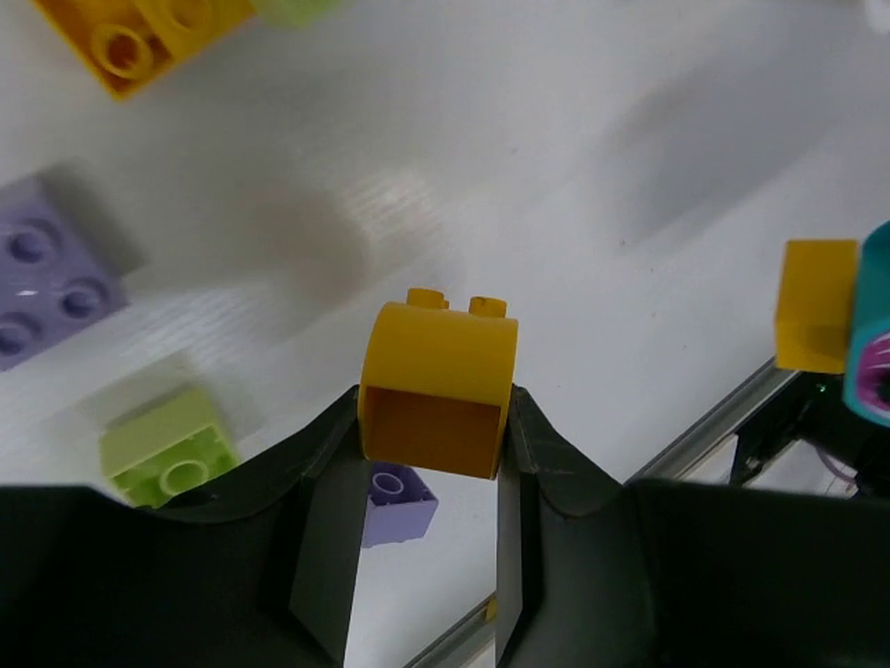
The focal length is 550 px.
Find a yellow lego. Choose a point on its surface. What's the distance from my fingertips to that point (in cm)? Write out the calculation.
Where the fingertips would meet: at (422, 400), depth ≈ 14.9 cm
Yellow lego: at (814, 312), depth ≈ 16.0 cm
Ahead = object depth − fingertip depth = 16.0 − 14.9 = 1.1 cm
Right of the fingertips ≈ 11.5 cm
Down from the fingertips ≈ -2.5 cm
Straight-line distance = √(ahead² + right² + down²) = √(1.1² + 11.5² + (-2.5)²) = 11.8 cm
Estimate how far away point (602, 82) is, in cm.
20.7
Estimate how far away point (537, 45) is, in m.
0.184
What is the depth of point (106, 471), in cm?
14.8
